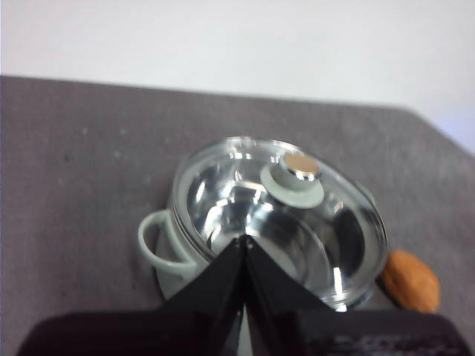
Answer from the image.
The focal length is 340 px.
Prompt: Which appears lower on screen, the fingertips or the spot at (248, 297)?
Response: The spot at (248, 297)

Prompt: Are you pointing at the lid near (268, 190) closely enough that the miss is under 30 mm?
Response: No

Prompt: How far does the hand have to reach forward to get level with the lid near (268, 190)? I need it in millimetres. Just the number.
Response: 198

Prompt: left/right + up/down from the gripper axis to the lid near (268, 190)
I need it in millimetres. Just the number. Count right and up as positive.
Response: 25, -58

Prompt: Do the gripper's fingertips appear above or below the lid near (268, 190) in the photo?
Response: Below

